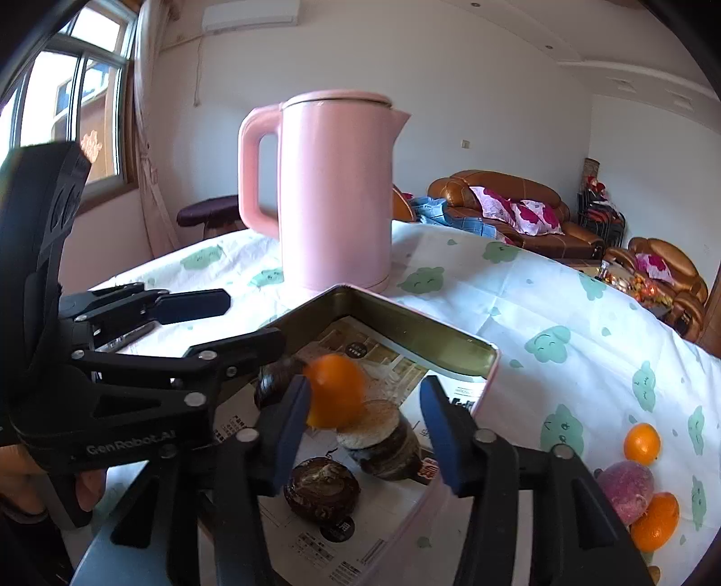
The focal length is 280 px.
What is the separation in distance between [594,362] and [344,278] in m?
0.30

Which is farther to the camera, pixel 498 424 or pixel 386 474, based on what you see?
pixel 498 424

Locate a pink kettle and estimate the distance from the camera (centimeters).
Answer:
(334,189), 25.4 centimeters

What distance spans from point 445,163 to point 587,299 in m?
2.62

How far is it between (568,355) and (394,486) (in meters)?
0.23

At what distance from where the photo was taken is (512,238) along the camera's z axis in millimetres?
1859

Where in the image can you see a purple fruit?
(627,492)

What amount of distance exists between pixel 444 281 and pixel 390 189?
130mm

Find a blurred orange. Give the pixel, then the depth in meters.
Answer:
[336, 390], 0.119 meters

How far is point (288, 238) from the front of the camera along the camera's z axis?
0.30 metres

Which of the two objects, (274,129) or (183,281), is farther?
(183,281)

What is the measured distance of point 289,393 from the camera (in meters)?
0.10

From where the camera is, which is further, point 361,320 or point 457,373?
point 361,320

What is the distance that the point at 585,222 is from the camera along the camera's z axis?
273.2 cm

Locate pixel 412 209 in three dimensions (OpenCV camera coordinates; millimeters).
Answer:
(226, -462, 1199)

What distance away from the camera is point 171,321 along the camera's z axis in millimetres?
140

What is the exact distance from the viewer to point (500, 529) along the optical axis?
0.04 metres

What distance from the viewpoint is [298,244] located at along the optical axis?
29.3 centimetres

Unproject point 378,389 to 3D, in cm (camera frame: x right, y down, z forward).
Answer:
(1.1, 5.9, 20.2)

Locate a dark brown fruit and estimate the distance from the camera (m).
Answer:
(322, 489), 0.116 m

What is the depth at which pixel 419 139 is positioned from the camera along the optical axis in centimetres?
218.9

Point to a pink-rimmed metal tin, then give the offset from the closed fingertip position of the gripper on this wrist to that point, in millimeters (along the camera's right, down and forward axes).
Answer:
(415, 331), offset (41, -19, 94)
